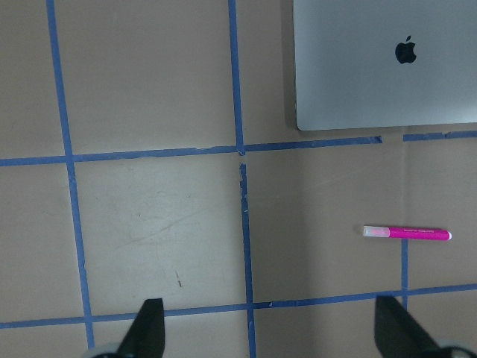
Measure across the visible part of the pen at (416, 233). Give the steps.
Real size ≈ 13.6 cm
Edges: (363, 231), (451, 235)
Apparent size = sqrt((451 - 363)^2 + (235 - 231)^2) = 88 px
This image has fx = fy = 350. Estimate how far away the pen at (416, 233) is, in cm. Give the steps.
Depth = focal length * real size / apparent size = 350 * 13.6 / 88 = 54.1 cm
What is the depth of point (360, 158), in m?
0.507
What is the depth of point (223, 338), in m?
0.532
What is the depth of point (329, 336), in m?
0.542
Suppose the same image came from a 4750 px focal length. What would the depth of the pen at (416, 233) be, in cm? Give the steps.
Depth = focal length * real size / apparent size = 4750 * 13.6 / 88 = 734.1 cm
